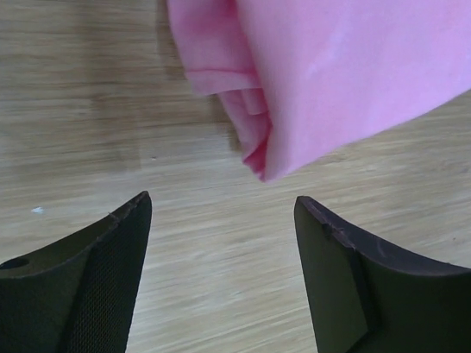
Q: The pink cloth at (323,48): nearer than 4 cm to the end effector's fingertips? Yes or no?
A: no
